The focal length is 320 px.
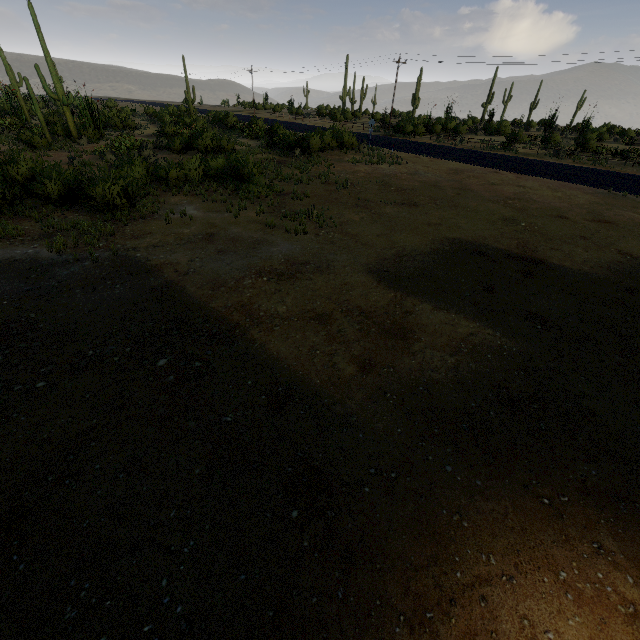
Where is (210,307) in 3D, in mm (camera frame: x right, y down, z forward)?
(-2786, -318, 8141)

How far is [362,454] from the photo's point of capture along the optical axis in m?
4.80

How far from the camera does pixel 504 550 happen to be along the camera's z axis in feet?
12.4

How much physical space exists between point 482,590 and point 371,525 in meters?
1.29

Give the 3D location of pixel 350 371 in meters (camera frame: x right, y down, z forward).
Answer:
(0.61, 1.02, 6.36)

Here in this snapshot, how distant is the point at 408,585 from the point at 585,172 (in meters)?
31.3

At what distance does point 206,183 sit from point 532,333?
718 inches

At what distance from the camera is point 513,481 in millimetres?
4570

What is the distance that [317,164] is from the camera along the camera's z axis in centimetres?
2447

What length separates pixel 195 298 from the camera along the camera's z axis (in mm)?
8477

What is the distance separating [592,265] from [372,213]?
28.2 ft

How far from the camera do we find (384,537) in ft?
12.8

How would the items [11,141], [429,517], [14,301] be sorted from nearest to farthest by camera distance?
[429,517]
[14,301]
[11,141]

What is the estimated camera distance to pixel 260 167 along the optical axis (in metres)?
18.6

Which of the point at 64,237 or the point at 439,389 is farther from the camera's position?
the point at 64,237

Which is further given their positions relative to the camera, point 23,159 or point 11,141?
point 11,141

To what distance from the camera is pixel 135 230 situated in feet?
41.7

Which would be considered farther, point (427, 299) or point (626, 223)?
point (626, 223)

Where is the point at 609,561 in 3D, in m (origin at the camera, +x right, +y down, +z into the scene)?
(3.36, 2.80, 3.71)

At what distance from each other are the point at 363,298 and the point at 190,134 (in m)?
30.9

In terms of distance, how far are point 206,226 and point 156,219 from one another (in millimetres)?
2461

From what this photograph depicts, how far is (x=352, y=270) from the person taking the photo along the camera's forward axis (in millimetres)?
9906

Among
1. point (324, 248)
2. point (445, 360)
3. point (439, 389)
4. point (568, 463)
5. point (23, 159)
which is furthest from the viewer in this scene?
point (23, 159)
